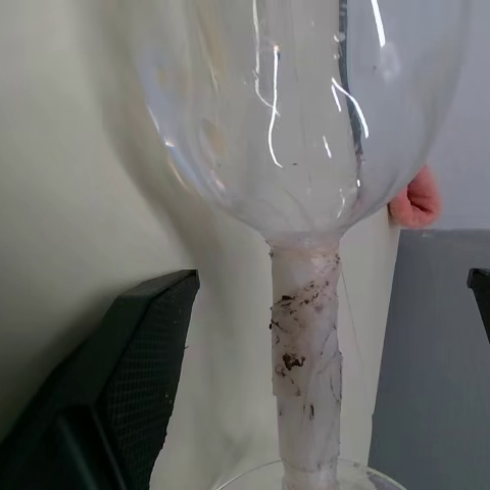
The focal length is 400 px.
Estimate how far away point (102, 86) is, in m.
0.087
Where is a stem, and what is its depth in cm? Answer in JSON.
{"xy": [306, 358], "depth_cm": 9.3}
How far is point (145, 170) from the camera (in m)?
0.097
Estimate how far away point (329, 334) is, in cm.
9.5
